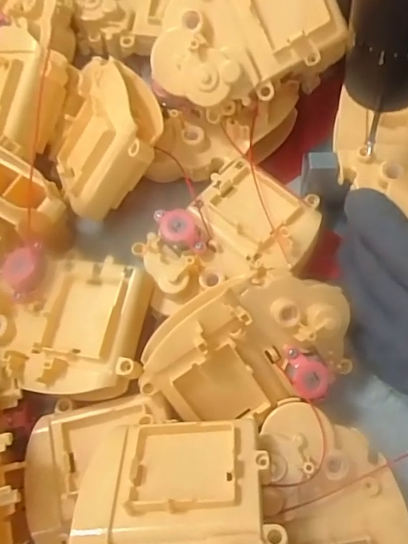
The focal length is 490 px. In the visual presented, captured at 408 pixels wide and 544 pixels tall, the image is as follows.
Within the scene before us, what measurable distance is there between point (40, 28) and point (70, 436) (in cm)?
24.6

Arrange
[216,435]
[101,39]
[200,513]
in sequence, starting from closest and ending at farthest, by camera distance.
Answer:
[200,513] < [216,435] < [101,39]

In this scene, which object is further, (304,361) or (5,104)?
(5,104)

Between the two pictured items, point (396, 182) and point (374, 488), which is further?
point (396, 182)

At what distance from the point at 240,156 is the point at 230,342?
118 mm

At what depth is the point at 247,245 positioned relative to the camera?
10.24 inches

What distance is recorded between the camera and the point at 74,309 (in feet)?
0.810

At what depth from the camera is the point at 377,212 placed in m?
0.220

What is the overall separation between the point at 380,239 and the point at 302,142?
11.5 cm

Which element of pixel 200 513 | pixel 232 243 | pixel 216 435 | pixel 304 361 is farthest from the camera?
pixel 232 243

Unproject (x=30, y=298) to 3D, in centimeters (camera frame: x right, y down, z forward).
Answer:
(-8.6, 1.4, 25.3)

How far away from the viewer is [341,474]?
0.205 meters

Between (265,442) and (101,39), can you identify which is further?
(101,39)

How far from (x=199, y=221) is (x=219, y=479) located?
0.458 feet

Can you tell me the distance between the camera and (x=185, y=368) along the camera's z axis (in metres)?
0.219

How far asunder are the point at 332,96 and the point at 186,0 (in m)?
0.106

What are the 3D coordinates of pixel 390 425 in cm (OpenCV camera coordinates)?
(9.8, 8.1, 24.3)

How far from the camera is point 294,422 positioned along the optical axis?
0.710ft

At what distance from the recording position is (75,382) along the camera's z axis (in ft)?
0.753

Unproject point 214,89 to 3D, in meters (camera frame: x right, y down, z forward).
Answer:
(0.006, -0.094, 0.261)

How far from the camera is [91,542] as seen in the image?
6.81 inches

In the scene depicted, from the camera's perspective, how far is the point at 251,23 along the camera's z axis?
10.00 inches

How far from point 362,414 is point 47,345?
0.164 m
